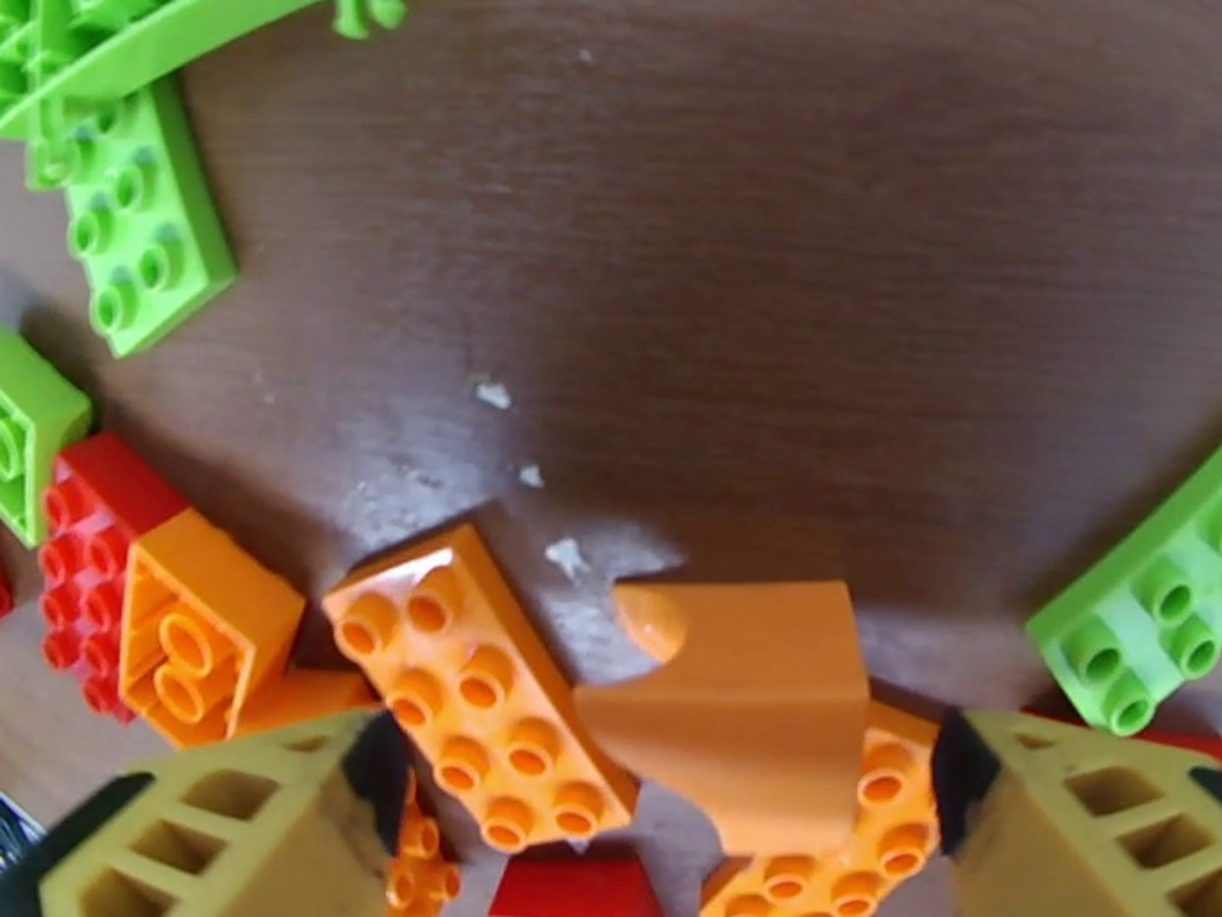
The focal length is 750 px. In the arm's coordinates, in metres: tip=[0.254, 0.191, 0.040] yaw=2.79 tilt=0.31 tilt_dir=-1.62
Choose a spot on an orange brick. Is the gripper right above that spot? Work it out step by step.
Orange brick: at (472, 696)
Where the gripper would land: (705, 753)
Offset right in the image ~ -0.041 m
Offset up in the image ~ -0.008 m (measured in the arm's xy plane; from this camera angle, the point appears above the landing spot)
Image right, in the arm's axes = (cos(yaw), sin(yaw)) = (cos(2.79), sin(2.79)) = (-0.939, 0.344)
Image up, in the arm's axes = (-sin(yaw), cos(yaw)) = (-0.344, -0.939)
Move = offset right * image right + offset up * image up = -0.041 * (-0.939, 0.344) + (-0.008) * (-0.344, -0.939) = (0.041, -0.007) m
Goal = tip + move = (0.254, 0.191) + (0.041, -0.007) = (0.295, 0.184) m
Length of the move = sqrt(0.041**2 + (-0.007)**2) = 0.042 m
Lined up (within 0.02 m)? 0.042 >= 0.02, so no
